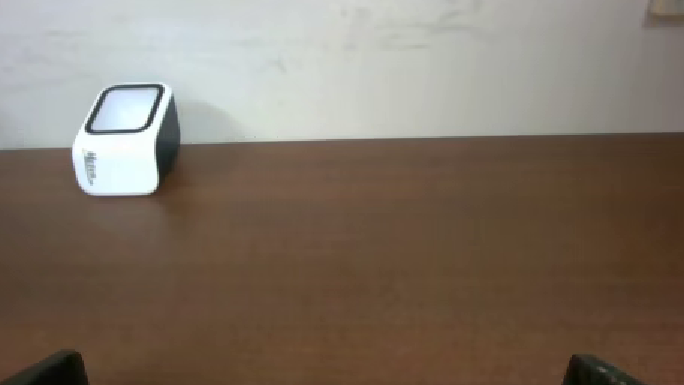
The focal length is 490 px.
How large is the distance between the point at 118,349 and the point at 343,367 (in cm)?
15.4

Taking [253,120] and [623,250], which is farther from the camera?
[253,120]

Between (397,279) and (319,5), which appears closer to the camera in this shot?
(397,279)

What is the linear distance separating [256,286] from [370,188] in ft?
0.62

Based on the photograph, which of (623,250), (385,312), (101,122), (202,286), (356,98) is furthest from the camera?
(356,98)

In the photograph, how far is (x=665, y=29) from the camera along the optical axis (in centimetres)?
56.8

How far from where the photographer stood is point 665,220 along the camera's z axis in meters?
0.45

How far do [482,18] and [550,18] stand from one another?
0.250ft

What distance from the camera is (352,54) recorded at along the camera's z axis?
0.58 meters

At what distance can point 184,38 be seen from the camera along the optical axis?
0.57 m

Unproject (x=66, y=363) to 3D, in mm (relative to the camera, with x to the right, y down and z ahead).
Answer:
(-50, 31, 86)

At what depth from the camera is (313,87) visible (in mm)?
603

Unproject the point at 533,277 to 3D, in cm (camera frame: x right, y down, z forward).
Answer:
(14.8, 6.6, 38.2)

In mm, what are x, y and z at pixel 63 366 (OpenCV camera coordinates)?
(-50, 31, 84)

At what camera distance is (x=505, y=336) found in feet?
1.08

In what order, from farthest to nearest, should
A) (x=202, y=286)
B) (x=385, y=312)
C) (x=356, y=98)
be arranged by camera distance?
(x=356, y=98), (x=202, y=286), (x=385, y=312)

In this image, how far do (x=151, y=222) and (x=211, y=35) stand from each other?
24.1 centimetres

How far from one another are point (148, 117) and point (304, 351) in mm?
327

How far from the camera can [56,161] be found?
60.2 cm

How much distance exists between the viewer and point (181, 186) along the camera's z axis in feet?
1.75

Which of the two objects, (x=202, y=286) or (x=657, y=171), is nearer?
(x=202, y=286)

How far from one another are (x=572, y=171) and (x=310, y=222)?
0.30 meters

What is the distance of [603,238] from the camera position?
0.43m
